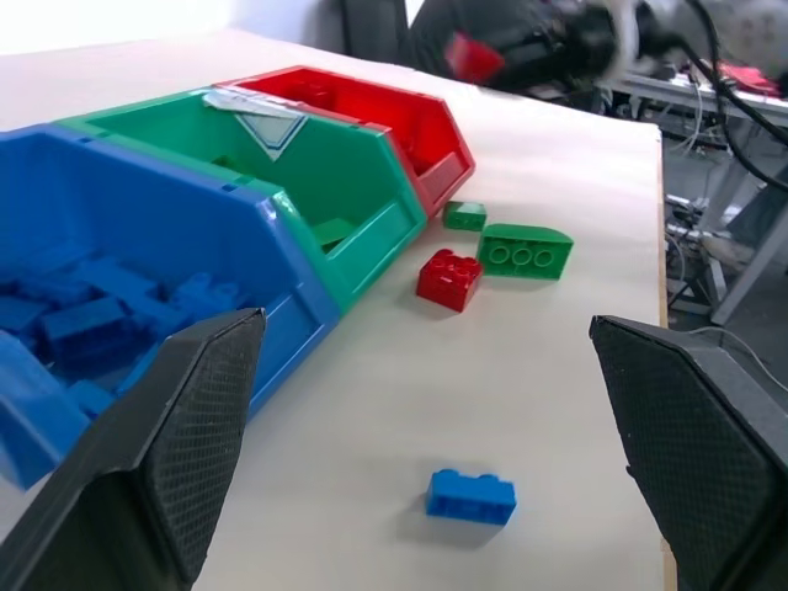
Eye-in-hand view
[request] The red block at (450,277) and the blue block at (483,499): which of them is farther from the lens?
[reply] red block
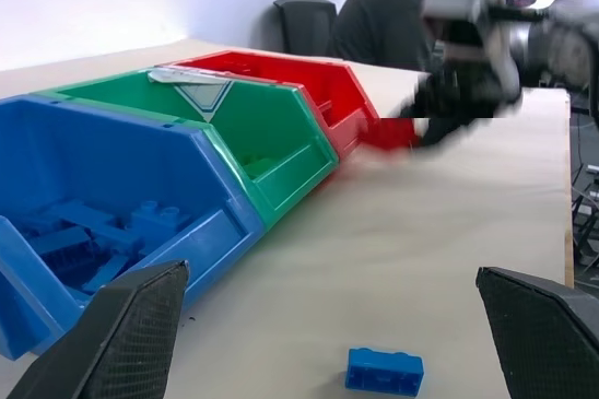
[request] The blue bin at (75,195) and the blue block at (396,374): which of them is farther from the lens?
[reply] blue bin
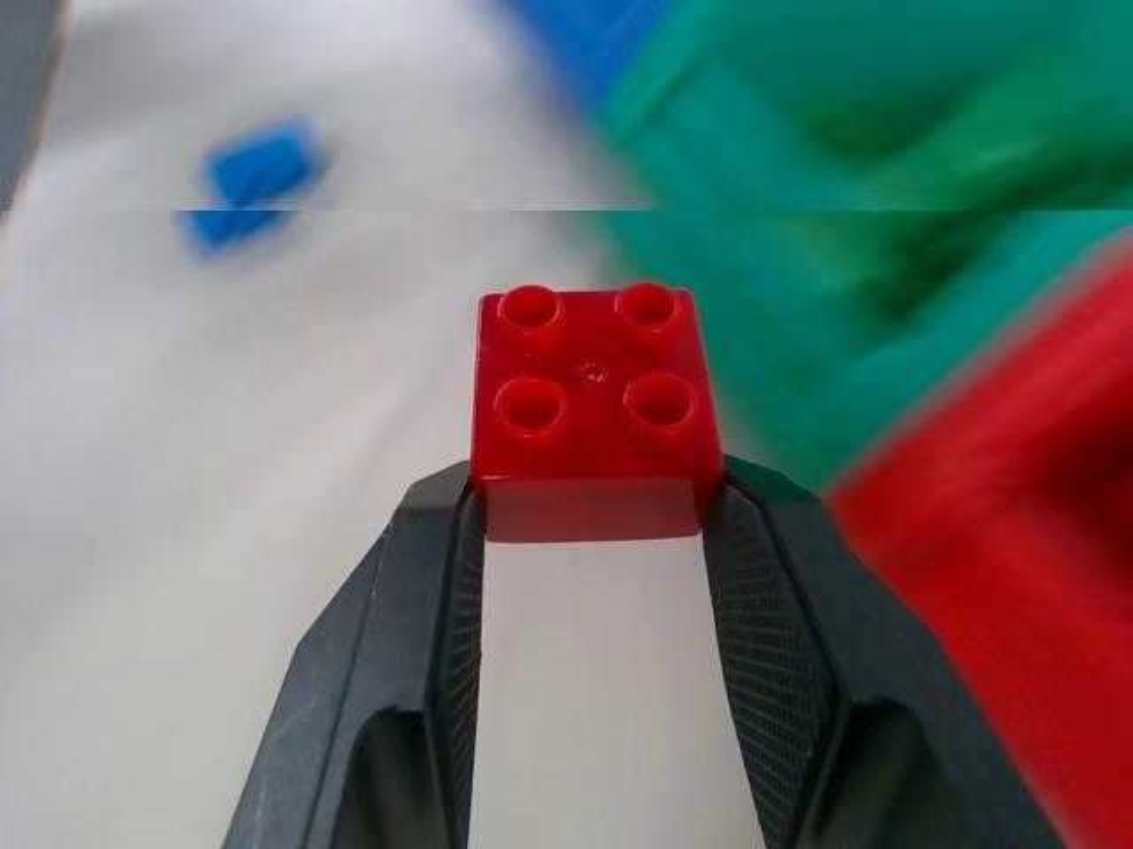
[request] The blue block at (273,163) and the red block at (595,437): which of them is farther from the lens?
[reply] blue block
